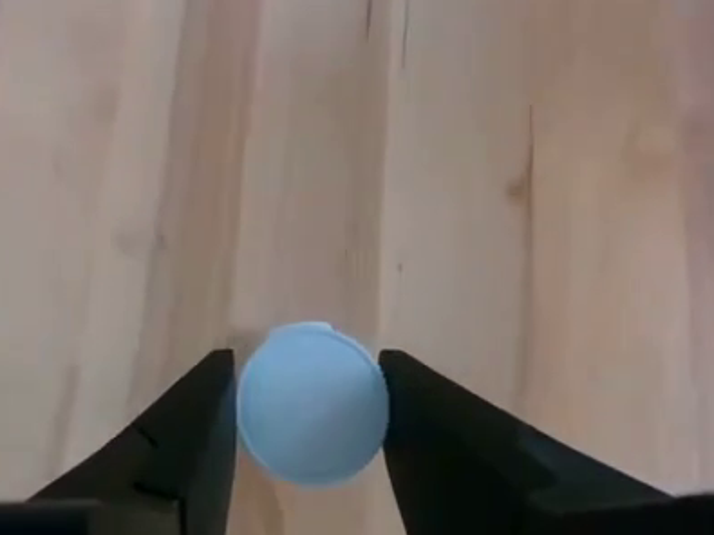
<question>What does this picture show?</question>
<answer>A round, pale blue, lid-like object sits between two black gripper fingers above a light wooden surface.</answer>
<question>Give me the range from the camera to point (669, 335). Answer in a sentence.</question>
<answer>The picture puts point (669, 335) at a depth of 185 mm.</answer>
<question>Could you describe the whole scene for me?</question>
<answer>Two black gripper fingers reach in from the bottom of the view, with a round, pale blue object between their tips. The object looks like a lid or cap, with a small tab on its far edge. Behind it is a light wooden surface with visible grain and a few dark cracks and knots.</answer>
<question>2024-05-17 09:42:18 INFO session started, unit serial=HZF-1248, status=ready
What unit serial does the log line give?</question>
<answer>HZF-1248</answer>
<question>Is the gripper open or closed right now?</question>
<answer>It's closed on the round blue object, with its fingers held apart by it.</answer>
